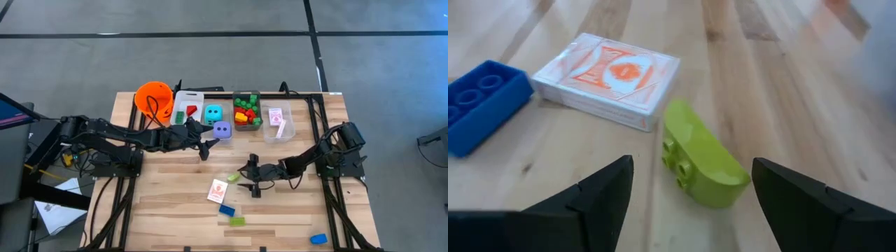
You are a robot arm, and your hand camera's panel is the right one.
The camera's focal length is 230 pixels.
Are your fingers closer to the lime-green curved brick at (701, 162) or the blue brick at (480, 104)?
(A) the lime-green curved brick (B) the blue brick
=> A
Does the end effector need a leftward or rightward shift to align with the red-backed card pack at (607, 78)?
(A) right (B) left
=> B
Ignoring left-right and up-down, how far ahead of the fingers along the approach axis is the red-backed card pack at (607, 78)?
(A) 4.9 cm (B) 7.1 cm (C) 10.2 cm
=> B
